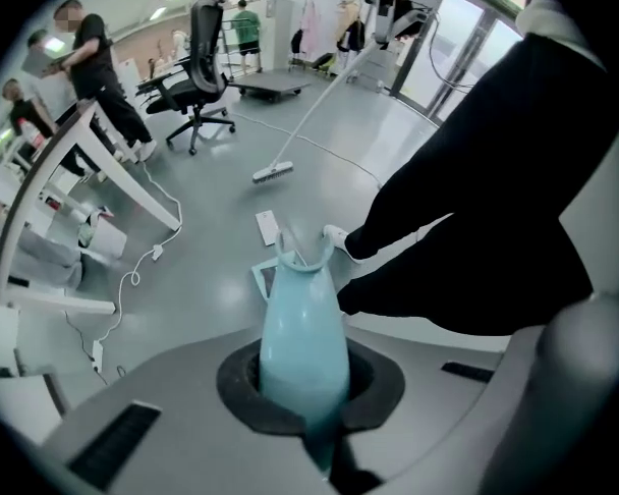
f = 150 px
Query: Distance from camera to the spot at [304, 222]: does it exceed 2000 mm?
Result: no
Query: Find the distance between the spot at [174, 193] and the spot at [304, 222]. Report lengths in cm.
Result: Around 94.8 cm.
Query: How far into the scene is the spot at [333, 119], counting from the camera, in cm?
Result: About 132.6 cm from the camera.
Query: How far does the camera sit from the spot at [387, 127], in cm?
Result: 143.7 cm, roughly.
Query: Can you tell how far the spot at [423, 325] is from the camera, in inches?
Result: That's 32.3 in.
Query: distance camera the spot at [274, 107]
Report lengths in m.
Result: Its depth is about 1.317 m.
